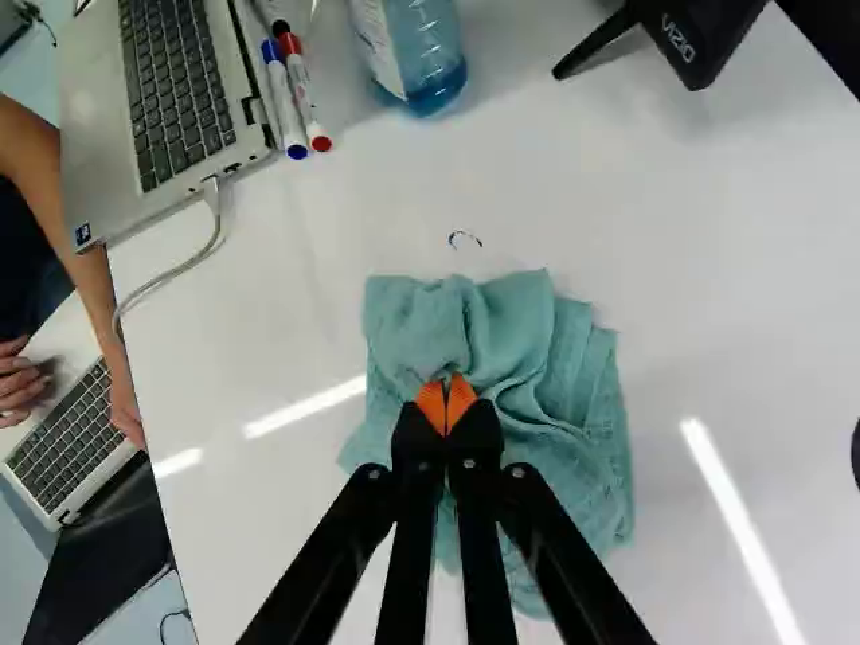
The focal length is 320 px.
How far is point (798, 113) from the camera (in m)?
0.208
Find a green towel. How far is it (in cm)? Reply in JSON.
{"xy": [527, 346], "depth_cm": 19.0}
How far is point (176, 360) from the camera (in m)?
0.264
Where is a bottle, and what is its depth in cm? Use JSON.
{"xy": [407, 36], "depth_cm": 19.5}
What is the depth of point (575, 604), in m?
0.085
